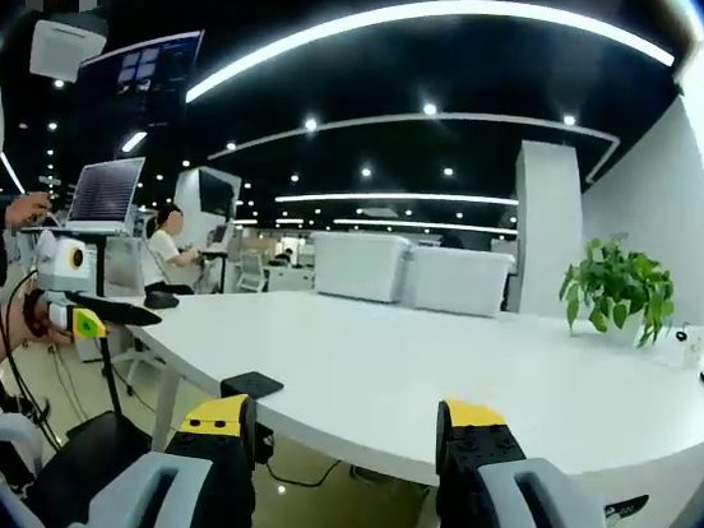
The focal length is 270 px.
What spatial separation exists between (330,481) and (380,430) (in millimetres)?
986

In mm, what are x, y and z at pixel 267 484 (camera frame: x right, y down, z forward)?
(-333, 863, 757)

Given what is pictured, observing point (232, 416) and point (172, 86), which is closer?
point (232, 416)

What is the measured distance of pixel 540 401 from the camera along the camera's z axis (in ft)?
0.755

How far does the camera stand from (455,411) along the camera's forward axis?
0.085 meters

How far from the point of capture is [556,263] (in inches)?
88.39

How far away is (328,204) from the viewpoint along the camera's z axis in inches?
192.12

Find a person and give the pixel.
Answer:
[166,239]

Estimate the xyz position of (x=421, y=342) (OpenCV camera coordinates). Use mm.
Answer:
(141, 158, 517)

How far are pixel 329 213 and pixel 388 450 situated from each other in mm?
4863

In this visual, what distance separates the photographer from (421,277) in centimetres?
102.8

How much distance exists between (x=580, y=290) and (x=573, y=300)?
0.190 ft

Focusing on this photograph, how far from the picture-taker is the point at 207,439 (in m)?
0.064

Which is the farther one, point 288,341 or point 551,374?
point 288,341

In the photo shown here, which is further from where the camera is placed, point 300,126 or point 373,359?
point 300,126

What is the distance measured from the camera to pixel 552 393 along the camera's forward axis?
0.243 m

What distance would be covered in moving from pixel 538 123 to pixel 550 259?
152.6cm

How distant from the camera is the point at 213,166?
4654 millimetres
